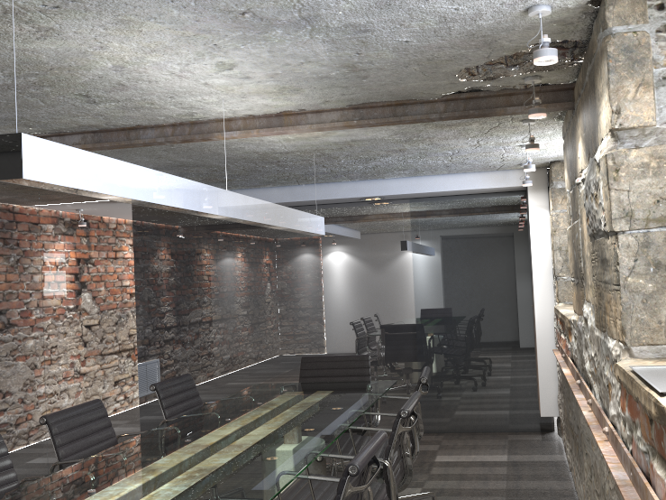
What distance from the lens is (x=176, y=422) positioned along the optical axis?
12.4 ft

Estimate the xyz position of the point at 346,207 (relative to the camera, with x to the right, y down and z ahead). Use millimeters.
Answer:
(120, -377, 7028)

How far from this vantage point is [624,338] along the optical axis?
233 cm

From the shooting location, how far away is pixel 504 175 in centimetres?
633

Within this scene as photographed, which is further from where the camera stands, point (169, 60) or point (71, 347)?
point (71, 347)

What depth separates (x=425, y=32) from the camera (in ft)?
8.67

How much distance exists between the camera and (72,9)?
2.30 metres

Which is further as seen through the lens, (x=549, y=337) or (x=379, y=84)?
(x=549, y=337)

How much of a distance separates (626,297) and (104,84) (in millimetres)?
2090

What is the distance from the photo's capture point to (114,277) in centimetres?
710

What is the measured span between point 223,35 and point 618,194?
1.34m

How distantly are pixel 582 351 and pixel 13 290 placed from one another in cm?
395

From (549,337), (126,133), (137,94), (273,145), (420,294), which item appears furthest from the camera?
(420,294)

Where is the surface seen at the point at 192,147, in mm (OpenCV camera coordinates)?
(-816, -595, 4669)

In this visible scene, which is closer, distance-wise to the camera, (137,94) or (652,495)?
(652,495)

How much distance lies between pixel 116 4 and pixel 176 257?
522cm

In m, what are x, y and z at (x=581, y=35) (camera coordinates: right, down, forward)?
(0.87, -0.75, 2.76)

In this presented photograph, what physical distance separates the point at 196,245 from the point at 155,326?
840mm

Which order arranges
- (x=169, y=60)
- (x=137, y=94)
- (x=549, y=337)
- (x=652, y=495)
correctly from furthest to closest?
1. (x=549, y=337)
2. (x=137, y=94)
3. (x=169, y=60)
4. (x=652, y=495)

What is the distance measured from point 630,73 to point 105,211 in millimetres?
5497

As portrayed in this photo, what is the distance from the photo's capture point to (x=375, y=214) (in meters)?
6.97

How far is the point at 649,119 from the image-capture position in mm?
2285

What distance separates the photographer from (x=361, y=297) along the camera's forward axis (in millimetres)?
6979
